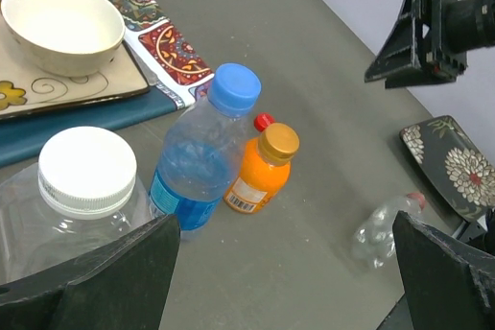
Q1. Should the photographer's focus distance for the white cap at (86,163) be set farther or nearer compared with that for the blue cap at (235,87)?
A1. nearer

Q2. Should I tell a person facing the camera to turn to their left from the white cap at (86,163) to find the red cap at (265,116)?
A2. yes

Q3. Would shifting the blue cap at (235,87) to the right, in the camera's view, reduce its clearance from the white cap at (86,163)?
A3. no

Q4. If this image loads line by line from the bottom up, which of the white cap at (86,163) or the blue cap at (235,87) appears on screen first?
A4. the white cap

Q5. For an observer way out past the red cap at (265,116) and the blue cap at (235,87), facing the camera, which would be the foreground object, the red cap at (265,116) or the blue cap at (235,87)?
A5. the red cap

